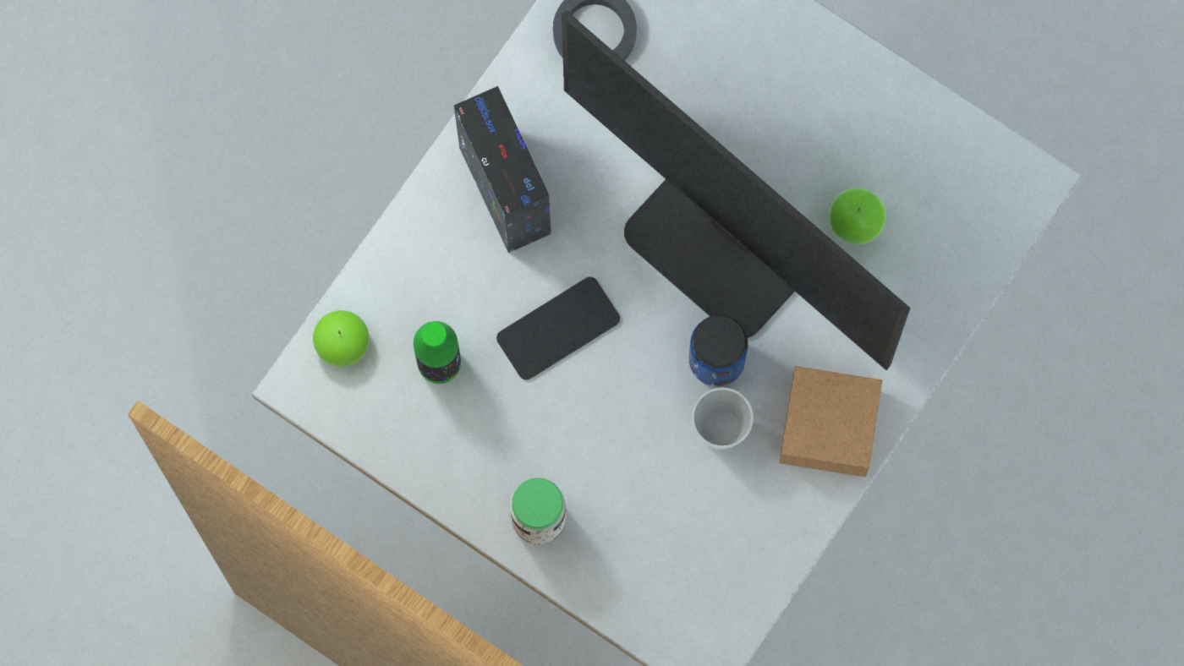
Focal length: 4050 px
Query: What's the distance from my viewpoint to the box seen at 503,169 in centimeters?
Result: Roughly 498 cm
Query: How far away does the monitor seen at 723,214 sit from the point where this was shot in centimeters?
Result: Roughly 502 cm
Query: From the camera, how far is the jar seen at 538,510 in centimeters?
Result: Roughly 499 cm
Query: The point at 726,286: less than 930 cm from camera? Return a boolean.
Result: True
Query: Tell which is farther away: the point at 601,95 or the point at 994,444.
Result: The point at 994,444
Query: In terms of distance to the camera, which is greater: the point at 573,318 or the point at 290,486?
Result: The point at 290,486
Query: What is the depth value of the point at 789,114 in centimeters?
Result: Roughly 521 cm
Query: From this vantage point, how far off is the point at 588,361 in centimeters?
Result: Roughly 514 cm
